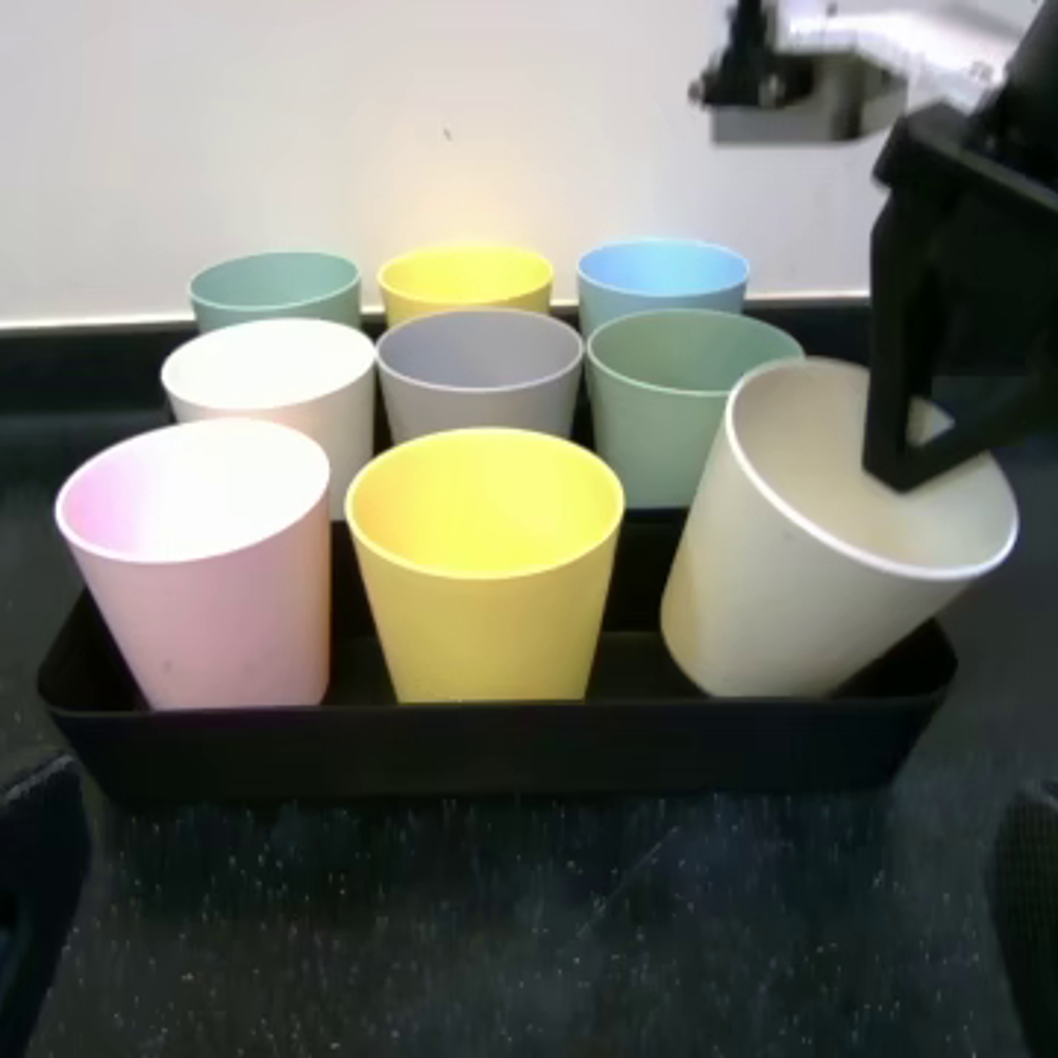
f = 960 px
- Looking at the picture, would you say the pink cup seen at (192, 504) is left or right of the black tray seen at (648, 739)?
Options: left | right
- left
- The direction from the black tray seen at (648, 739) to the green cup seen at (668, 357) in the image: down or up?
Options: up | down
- up
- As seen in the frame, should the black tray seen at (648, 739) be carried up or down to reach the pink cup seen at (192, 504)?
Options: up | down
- up
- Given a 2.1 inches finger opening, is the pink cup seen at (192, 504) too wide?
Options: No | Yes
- Yes
